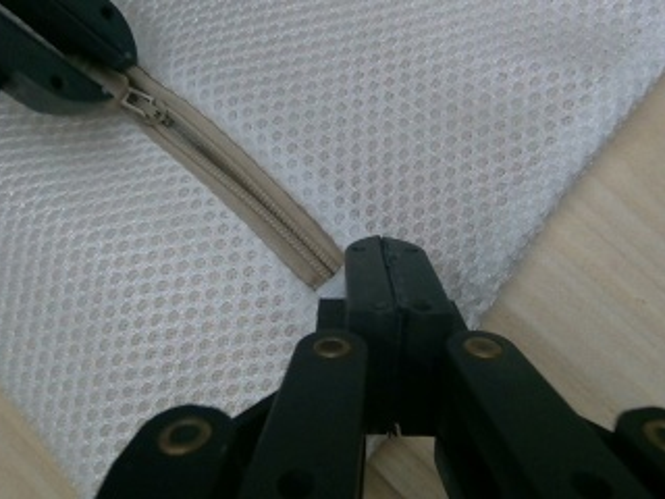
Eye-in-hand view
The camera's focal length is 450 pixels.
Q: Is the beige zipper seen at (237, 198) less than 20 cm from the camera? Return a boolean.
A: true
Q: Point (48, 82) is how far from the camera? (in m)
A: 0.106 m
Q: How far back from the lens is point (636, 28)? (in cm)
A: 11.9 cm
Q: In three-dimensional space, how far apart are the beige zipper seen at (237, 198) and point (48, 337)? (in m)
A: 0.053 m
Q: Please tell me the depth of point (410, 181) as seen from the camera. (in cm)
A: 10.3 cm
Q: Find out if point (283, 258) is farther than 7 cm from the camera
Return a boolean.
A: true
